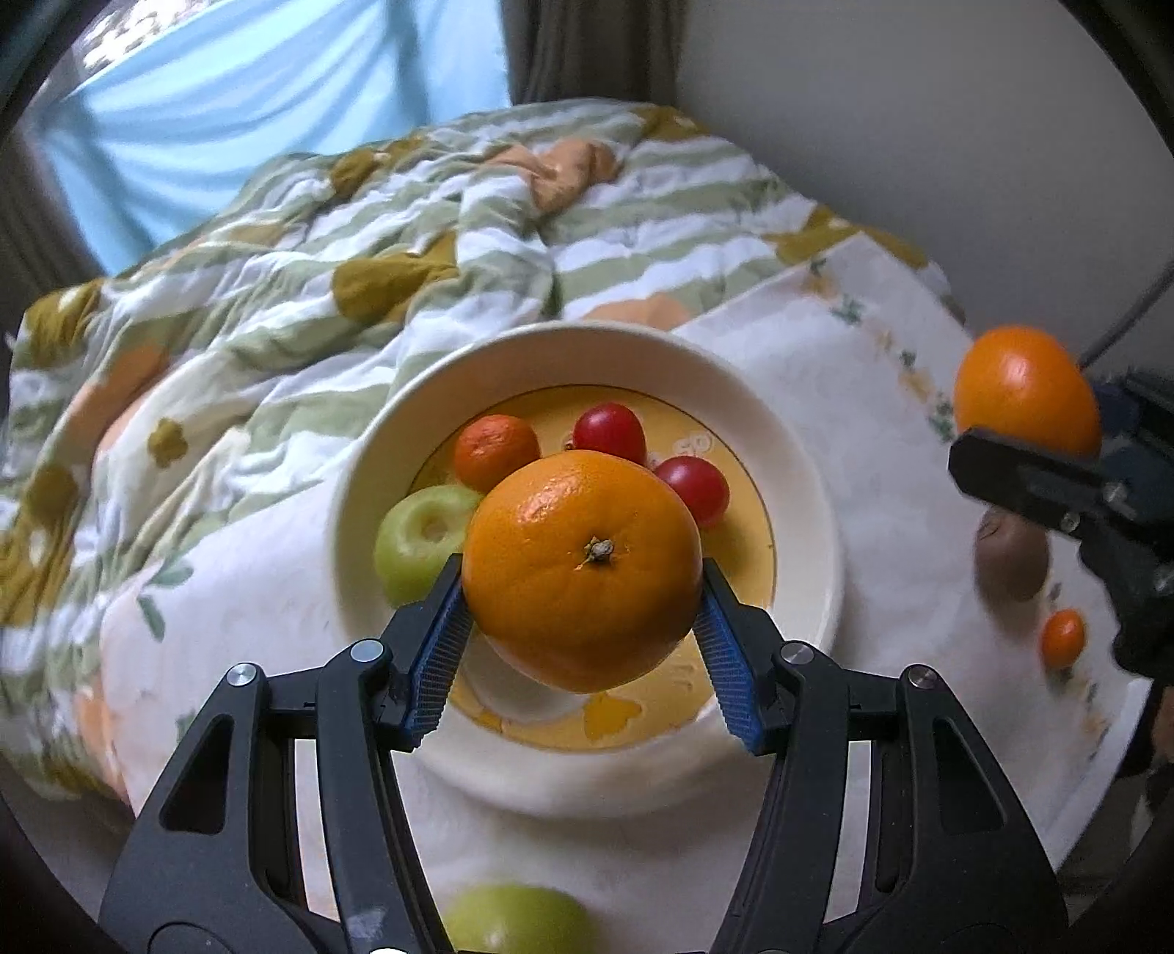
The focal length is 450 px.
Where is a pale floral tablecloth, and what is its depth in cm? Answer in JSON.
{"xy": [866, 352], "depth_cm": 24.3}
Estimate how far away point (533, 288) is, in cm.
46.8
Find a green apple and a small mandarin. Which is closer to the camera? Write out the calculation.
Green apple: pixel (422, 531), depth ≈ 13.7 cm
Small mandarin: pixel (495, 452), depth ≈ 16.9 cm
Comparison: 13.7 < 16.9
Closer: green apple
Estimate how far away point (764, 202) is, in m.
0.63
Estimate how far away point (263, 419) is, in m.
0.43
